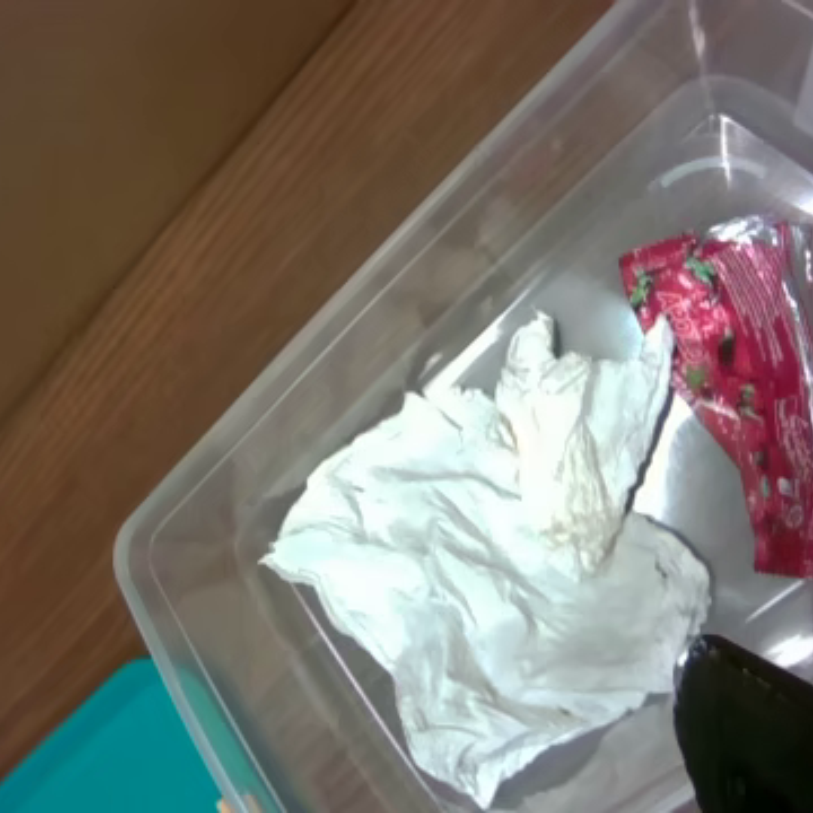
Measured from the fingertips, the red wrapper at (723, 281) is 25 centimetres away.
